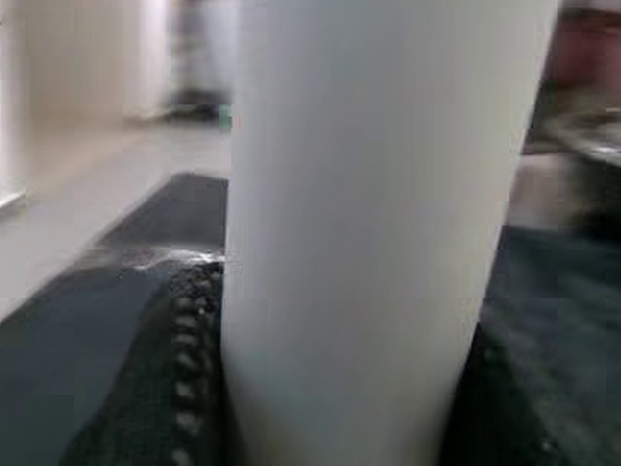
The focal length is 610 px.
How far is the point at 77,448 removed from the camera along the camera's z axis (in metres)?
0.057

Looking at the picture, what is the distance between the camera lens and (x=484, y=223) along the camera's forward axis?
0.065 metres

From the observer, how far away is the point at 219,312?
0.257 feet

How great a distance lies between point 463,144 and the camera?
6.1cm

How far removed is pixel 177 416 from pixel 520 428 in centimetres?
3.5

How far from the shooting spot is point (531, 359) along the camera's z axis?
2.82 inches

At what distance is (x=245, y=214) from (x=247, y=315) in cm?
1.1

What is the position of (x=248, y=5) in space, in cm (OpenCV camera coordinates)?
(-0.6, -2.3, 6.3)

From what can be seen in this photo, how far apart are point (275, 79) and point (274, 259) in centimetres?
1.8

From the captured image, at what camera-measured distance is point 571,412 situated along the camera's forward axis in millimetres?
63

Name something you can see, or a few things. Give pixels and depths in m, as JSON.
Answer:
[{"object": "leg", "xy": [373, 274], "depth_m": 0.062}]

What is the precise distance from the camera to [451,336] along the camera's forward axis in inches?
2.68

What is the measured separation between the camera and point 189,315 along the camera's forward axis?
0.074 metres

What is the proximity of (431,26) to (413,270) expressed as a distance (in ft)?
0.075

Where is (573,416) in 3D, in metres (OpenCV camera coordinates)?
(0.026, 0.019, 0.063)
